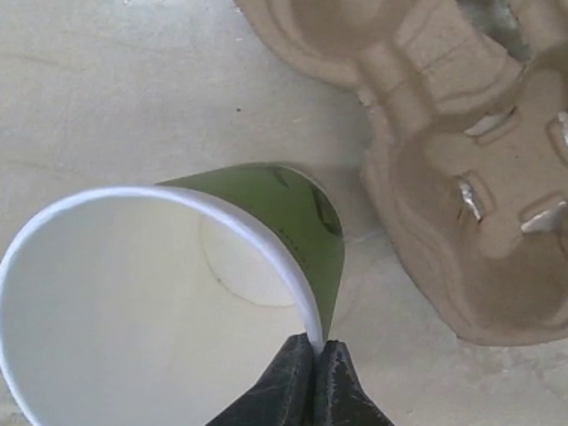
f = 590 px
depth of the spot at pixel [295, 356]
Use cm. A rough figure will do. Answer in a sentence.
The depth of the spot at pixel [295, 356] is 13cm.

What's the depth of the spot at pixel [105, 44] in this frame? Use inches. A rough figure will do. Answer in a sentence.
The depth of the spot at pixel [105, 44] is 10in.

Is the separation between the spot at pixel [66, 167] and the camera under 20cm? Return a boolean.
False

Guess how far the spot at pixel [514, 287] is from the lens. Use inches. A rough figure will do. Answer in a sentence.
From the lens, the spot at pixel [514, 287] is about 8in away.

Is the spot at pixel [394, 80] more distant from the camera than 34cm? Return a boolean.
False

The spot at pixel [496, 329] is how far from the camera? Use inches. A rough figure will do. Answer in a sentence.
Seen from the camera, the spot at pixel [496, 329] lies at a depth of 8in.

